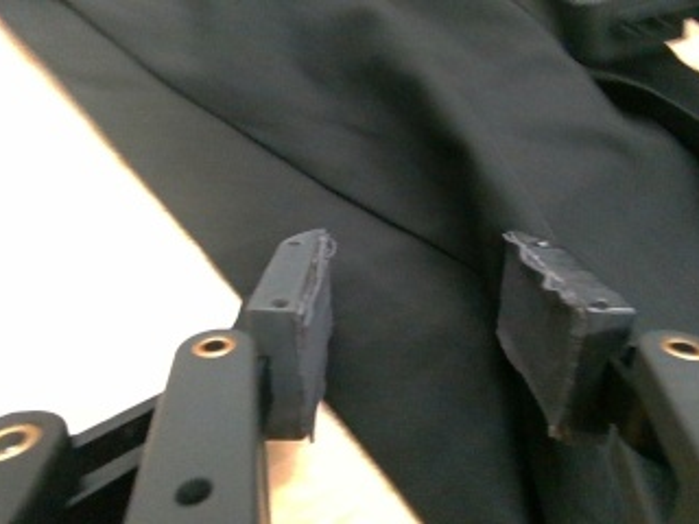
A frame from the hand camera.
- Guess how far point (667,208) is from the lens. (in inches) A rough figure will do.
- roughly 7 in
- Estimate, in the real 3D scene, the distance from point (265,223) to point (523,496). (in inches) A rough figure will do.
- roughly 4 in
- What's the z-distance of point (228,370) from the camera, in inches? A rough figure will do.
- roughly 3 in
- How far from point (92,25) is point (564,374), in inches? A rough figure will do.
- roughly 8 in
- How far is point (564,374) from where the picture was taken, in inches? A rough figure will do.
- roughly 3 in
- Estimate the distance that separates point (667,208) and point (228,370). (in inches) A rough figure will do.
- roughly 7 in
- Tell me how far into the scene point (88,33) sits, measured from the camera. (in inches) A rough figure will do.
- roughly 7 in
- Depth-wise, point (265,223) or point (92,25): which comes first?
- point (265,223)
